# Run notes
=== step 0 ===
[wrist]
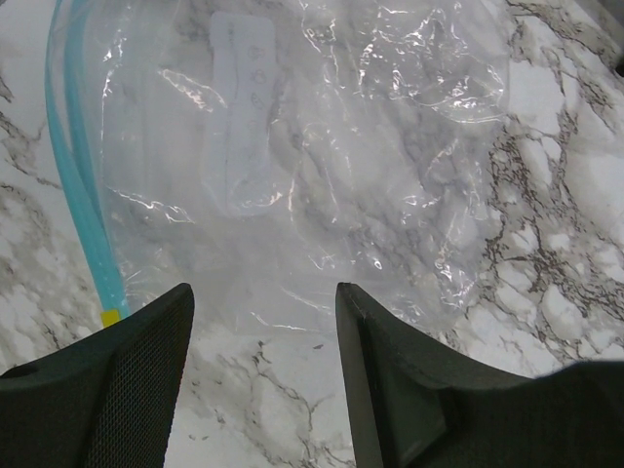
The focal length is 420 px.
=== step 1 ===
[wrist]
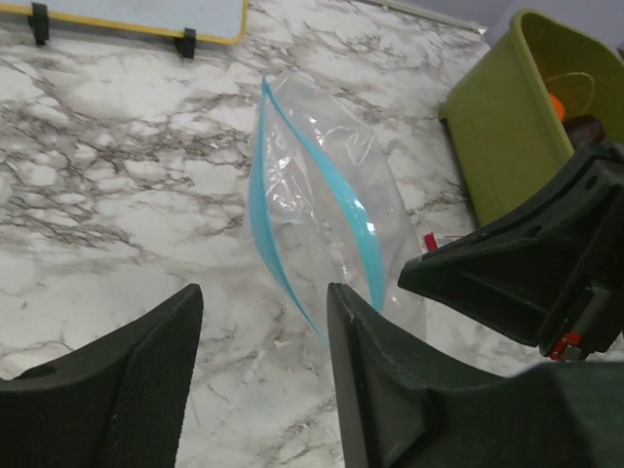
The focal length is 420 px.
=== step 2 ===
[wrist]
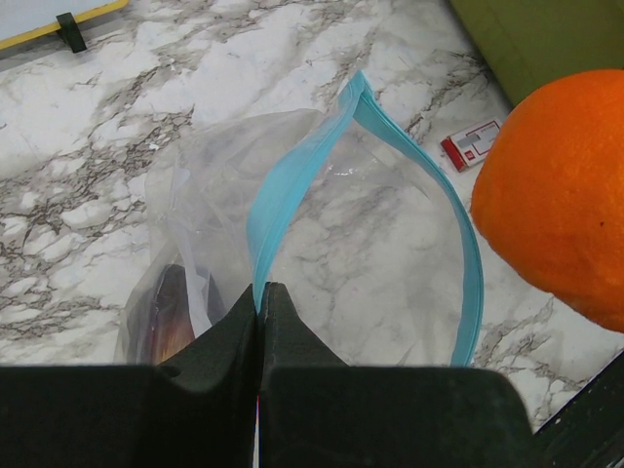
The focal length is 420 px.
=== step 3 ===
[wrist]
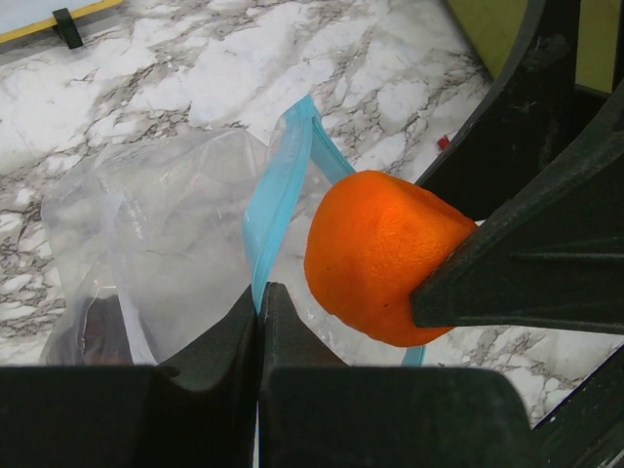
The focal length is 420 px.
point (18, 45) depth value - 363 millimetres
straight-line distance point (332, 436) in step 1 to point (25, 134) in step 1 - 393 millimetres
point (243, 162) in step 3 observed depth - 382 millimetres
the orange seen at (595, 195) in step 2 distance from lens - 95 millimetres
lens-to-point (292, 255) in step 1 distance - 221 millimetres
